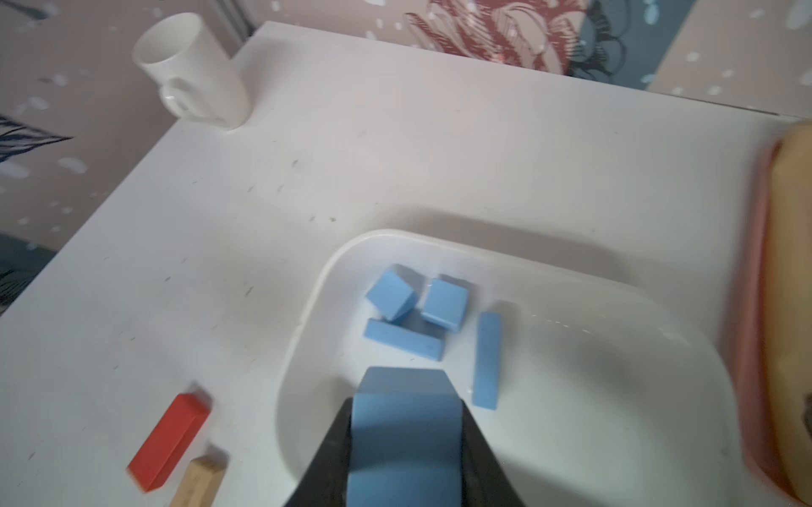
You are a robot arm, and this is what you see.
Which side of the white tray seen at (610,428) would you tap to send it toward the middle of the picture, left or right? right
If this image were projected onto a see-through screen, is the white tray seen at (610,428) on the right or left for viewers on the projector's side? right
